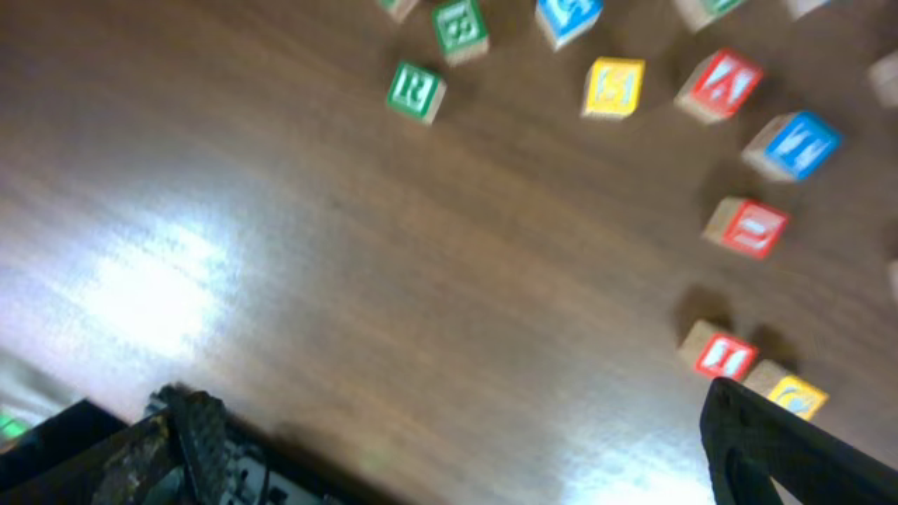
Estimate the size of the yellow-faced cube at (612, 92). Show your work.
Real size ≈ 3.6 cm
Opposite edges: (610, 117), (617, 59)
Apparent size = √((617 − 610)² + (117 − 59)²) = 58 px
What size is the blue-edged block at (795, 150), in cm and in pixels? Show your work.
Real size ≈ 4.0 cm
Opposite edges: (769, 124), (816, 170)
Apparent size = √((816 − 769)² + (170 − 124)²) = 66 px
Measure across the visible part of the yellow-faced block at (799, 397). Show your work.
Real size ≈ 3.1 cm
Opposite edges: (777, 385), (819, 408)
Apparent size = √((819 − 777)² + (408 − 385)²) = 48 px
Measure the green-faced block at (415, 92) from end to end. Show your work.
Real size ≈ 3.3 cm
Opposite edges: (393, 83), (439, 102)
Apparent size = √((439 − 393)² + (102 − 83)²) = 50 px
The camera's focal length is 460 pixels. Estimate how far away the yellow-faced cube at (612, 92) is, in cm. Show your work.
Distance from the camera = focal length × real size ÷ apparent size = 460 × 3.6 ÷ 58 = 28.6 cm
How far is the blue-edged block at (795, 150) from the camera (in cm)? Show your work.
Distance from the camera = focal length × real size ÷ apparent size = 460 × 4.0 ÷ 66 = 27.9 cm
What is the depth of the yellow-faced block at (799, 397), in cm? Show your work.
Distance from the camera = focal length × real size ÷ apparent size = 460 × 3.1 ÷ 48 = 29.7 cm
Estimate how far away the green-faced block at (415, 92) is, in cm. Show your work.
Distance from the camera = focal length × real size ÷ apparent size = 460 × 3.3 ÷ 50 = 30.4 cm
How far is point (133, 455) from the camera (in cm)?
6.7
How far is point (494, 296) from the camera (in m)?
0.358
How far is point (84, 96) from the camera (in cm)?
38.3
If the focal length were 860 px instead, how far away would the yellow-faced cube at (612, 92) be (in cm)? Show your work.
Distance from the camera = focal length × real size ÷ apparent size = 860 × 3.6 ÷ 58 = 53.4 cm
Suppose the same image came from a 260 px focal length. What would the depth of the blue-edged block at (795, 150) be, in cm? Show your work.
Distance from the camera = focal length × real size ÷ apparent size = 260 × 4.0 ÷ 66 = 15.8 cm
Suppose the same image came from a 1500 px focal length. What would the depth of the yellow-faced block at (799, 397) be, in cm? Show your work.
Distance from the camera = focal length × real size ÷ apparent size = 1500 × 3.1 ÷ 48 = 96.9 cm
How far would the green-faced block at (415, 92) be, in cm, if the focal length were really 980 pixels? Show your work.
Distance from the camera = focal length × real size ÷ apparent size = 980 × 3.3 ÷ 50 = 64.7 cm
